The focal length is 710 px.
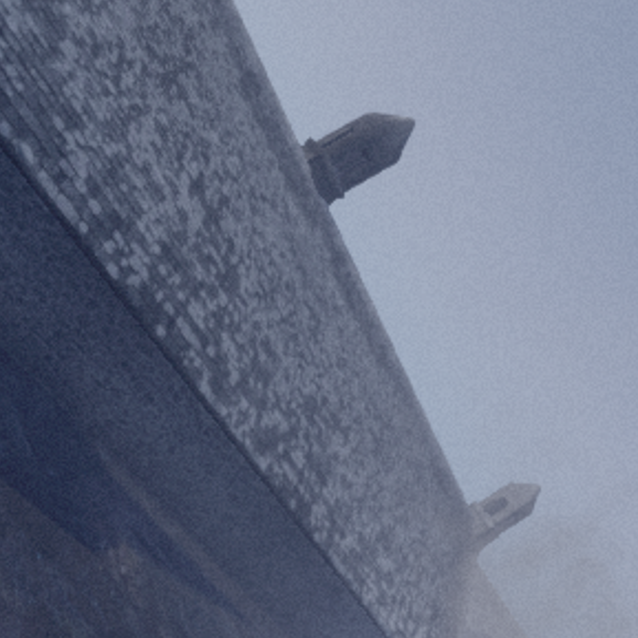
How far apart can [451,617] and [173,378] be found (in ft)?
75.6

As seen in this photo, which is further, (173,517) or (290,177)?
(290,177)

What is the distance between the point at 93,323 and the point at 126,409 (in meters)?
2.71

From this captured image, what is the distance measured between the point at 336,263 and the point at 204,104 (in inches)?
325

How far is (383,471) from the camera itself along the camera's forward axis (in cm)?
2813

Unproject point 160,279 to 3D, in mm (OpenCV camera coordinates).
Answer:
(-3815, -952, 17674)

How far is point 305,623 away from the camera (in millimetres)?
25949

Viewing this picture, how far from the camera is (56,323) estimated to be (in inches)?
656

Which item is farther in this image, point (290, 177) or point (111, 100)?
point (290, 177)

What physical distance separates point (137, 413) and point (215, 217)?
564 centimetres

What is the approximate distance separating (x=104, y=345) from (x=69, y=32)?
693 centimetres

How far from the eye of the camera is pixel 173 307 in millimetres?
18043

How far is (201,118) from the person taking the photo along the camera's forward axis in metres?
19.4

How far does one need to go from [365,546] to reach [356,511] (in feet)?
5.39

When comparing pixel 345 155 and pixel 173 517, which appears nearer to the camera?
pixel 173 517

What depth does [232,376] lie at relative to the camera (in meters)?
20.0

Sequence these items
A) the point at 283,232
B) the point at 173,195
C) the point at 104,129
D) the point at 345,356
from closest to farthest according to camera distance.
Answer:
the point at 104,129, the point at 173,195, the point at 283,232, the point at 345,356

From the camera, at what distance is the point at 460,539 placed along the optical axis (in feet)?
117

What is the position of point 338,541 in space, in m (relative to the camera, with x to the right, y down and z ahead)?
(0.77, 7.92, 24.86)

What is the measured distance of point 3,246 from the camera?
606 inches

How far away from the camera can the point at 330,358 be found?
25.0 metres

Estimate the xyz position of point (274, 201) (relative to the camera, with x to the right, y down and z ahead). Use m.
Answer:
(-1.31, -3.65, 22.46)

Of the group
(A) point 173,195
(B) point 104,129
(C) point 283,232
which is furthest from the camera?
(C) point 283,232
